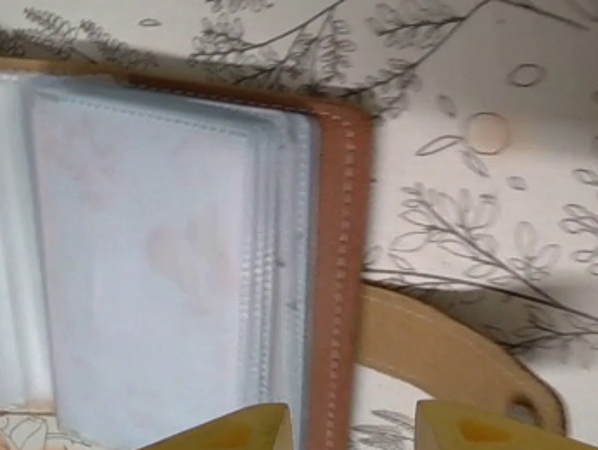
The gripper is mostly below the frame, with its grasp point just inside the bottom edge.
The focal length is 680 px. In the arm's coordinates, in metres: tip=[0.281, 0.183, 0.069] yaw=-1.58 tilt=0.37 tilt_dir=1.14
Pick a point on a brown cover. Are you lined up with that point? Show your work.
Brown cover: pixel (346, 127)
Going straight down, the gripper lands at: (440, 263)
Gap right in the picture ~ -0.019 m
Gap up in the picture ~ 0.030 m
Picture right, in the arm's axes = (cos(yaw), sin(yaw)) = (cos(-1.58), sin(-1.58)) = (-0.009, -1.000)
Picture up, in the arm's axes = (-sin(yaw), cos(yaw)) = (1.000, -0.009)
Move = gap right * picture right + gap up * picture up = -0.019 * (-0.009, -1.000) + 0.030 * (1.000, -0.009) = (0.030, 0.019) m
Target = tip + move = (0.281, 0.183) + (0.030, 0.019) = (0.311, 0.202) m
Length of the move = sqrt(0.030**2 + 0.019**2) = 0.036 m
Lined up (within 0.02 m)? 0.036 >= 0.02, so no
